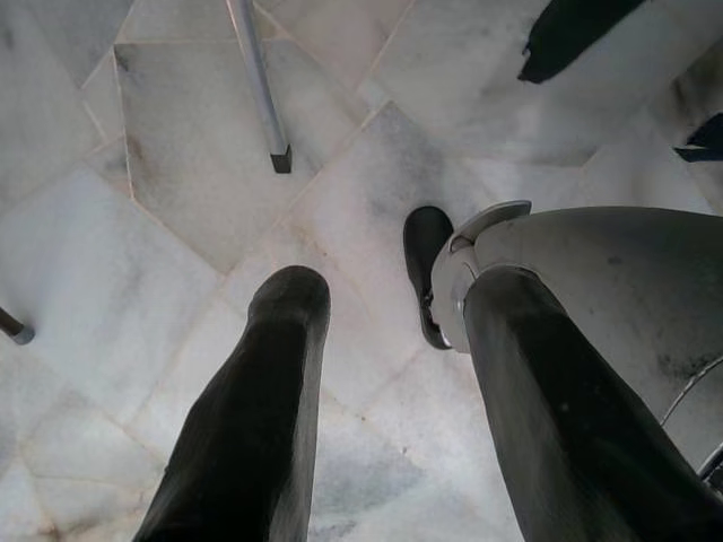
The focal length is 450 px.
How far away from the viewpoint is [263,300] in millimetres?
86

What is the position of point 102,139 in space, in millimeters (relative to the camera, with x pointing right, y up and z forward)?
(-348, 179, 604)

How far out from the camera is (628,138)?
57.5 cm

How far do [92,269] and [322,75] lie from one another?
411 millimetres

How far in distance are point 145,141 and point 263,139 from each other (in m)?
0.160

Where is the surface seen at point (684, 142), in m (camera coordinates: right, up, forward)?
(0.408, 0.165, 0.574)

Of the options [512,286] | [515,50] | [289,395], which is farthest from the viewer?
[515,50]

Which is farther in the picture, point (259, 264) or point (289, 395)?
point (259, 264)

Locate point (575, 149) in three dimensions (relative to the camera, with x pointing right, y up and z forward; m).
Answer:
(0.272, 0.158, 0.580)

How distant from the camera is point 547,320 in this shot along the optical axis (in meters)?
0.077

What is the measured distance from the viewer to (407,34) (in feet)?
1.872

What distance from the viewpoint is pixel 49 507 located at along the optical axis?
672mm

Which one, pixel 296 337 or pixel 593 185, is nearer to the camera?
pixel 296 337

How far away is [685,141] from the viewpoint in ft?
1.881

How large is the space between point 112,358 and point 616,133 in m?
0.743

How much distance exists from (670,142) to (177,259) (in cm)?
66.1

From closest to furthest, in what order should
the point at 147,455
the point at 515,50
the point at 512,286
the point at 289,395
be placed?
1. the point at 289,395
2. the point at 512,286
3. the point at 515,50
4. the point at 147,455

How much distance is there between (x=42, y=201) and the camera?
2.030 ft

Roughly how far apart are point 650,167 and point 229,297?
577 millimetres

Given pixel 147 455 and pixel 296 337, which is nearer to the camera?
pixel 296 337

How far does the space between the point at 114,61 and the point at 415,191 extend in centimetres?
42.7

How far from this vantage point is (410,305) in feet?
2.017

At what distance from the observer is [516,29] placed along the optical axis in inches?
22.20
